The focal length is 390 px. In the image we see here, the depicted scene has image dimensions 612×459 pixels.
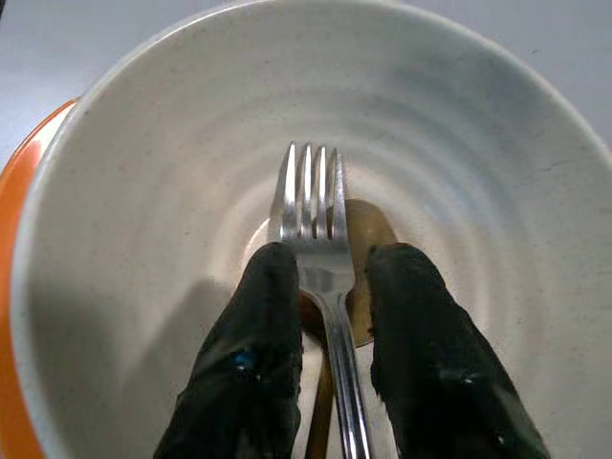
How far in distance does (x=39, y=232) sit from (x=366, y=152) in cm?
9.9

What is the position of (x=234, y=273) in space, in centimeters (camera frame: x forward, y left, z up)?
(12.8, 2.3, -1.6)

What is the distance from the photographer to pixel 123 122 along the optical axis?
0.326ft

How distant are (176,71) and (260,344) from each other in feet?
0.257

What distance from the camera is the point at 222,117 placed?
0.397 ft

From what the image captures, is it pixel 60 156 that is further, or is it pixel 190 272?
pixel 190 272

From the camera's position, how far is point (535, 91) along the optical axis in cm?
11.7

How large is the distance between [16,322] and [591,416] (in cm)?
13.1

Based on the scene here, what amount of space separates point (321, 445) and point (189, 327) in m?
0.048

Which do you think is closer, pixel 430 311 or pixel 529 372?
pixel 430 311

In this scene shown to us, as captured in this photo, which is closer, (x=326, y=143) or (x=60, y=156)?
(x=60, y=156)

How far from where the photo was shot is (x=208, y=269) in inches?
4.82

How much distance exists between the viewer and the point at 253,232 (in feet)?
0.435

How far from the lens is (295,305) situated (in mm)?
75

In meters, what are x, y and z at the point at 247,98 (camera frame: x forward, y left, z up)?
(0.121, 0.018, 0.040)

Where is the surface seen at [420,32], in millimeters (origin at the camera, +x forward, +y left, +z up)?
(115, -34, 58)

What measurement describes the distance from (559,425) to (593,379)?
0.050 ft

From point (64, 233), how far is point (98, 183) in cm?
1.6

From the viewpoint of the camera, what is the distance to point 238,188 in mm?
131

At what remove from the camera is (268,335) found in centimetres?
6.4

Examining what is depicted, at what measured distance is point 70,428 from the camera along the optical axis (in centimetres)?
7.3

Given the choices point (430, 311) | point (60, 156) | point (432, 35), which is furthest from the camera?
point (432, 35)

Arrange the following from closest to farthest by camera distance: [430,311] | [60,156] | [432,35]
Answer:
1. [430,311]
2. [60,156]
3. [432,35]
